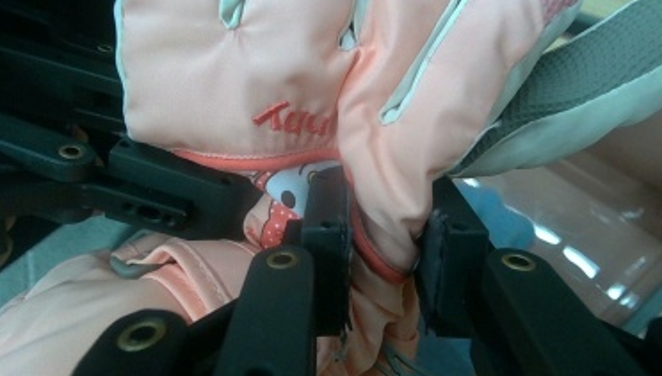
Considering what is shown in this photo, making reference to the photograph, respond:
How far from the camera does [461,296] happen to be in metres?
0.077

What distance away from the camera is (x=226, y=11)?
8.6 centimetres

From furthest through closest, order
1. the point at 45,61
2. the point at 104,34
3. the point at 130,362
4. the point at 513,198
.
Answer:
the point at 513,198 → the point at 104,34 → the point at 45,61 → the point at 130,362

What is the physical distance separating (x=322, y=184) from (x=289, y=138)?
15mm

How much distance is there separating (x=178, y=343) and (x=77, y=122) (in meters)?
0.086

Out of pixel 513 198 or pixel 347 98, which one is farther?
pixel 513 198

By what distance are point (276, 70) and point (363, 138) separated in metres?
0.025

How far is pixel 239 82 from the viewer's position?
0.290 ft

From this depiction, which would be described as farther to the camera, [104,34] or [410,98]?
[104,34]

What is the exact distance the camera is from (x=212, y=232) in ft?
0.305

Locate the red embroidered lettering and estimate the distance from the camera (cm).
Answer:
(296,120), 9.3 cm

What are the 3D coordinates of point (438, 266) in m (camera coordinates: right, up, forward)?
(0.022, -0.016, 0.078)

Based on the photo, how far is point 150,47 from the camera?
0.090 m

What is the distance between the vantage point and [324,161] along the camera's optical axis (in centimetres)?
9.8

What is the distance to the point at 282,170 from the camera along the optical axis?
0.098m

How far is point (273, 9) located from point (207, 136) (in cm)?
3.3

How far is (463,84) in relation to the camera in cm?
7.7

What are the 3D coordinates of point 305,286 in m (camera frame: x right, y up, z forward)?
(-0.004, -0.015, 0.061)
